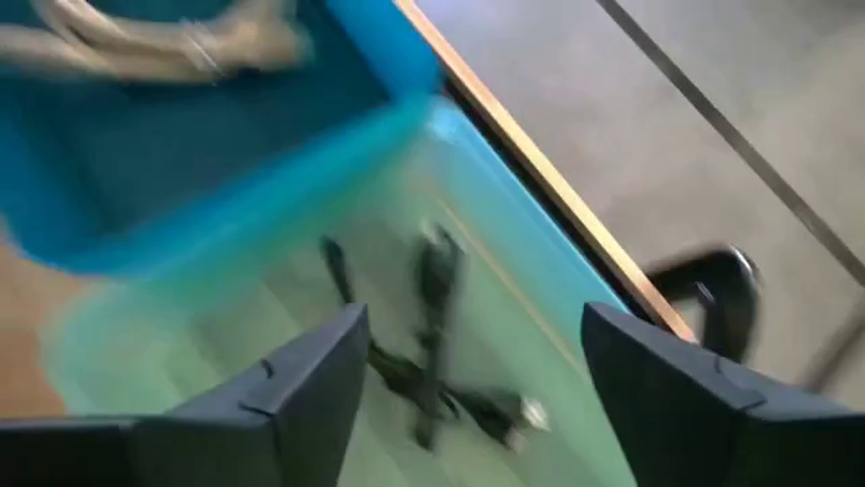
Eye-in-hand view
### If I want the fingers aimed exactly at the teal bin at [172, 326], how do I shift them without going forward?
Roughly 14.7 centimeters to the left and 6.0 centimeters down.

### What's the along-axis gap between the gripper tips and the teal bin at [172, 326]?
Estimated 9.6 centimeters.

